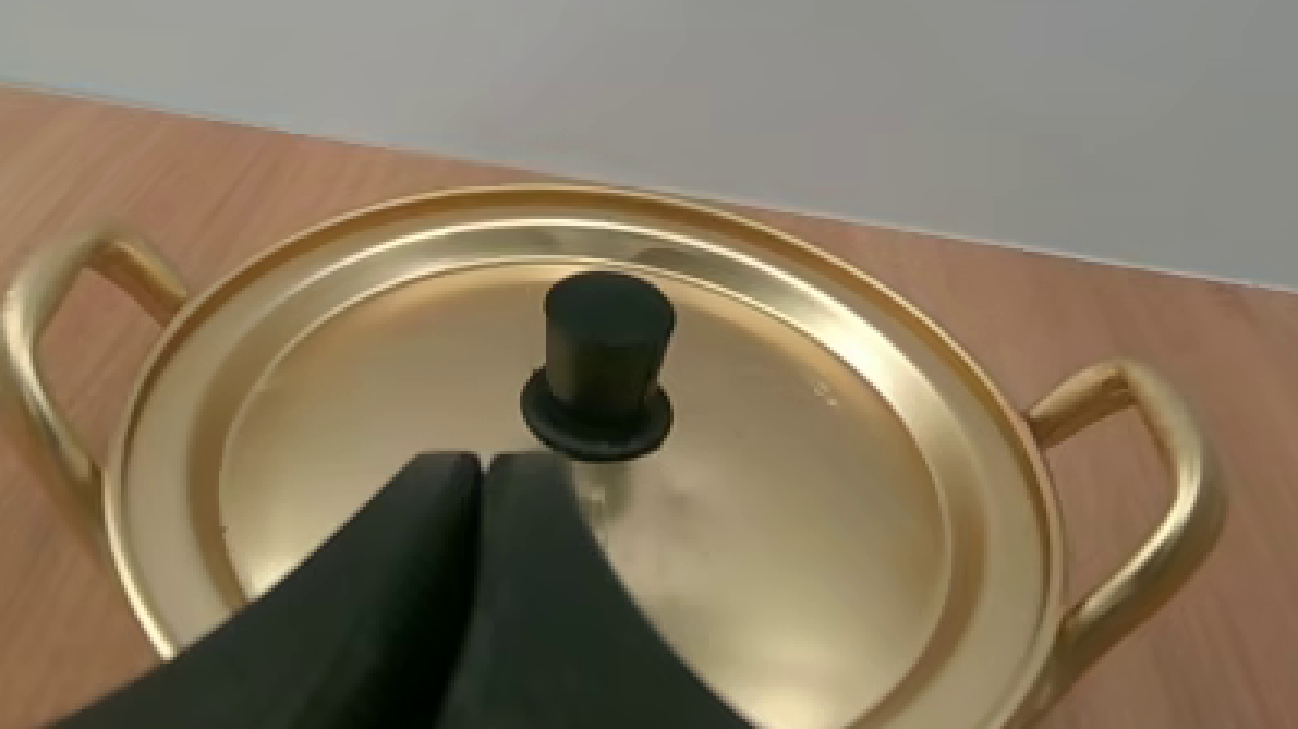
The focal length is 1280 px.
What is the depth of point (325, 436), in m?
0.230
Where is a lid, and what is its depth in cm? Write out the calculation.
Location: (819, 498)
Edge pixels: (148, 370), (1057, 559)
Size in pixels = sqrt((1057 - 148)**2 + (559 - 370)**2) = 928 px
True size ~ 16.4 cm
Depth = focal length * true size / size in pixels = 1280 * 16.4 / 928 = 22.6 cm
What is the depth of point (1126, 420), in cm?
36.6
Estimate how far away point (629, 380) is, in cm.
22.2
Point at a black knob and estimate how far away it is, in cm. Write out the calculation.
Location: (593, 400)
Edge pixels: (594, 459), (601, 273)
Size in pixels = sqrt((601 - 594)**2 + (459 - 273)**2) = 186 px
True size ~ 3.3 cm
Depth = focal length * true size / size in pixels = 1280 * 3.3 / 186 = 22.7 cm
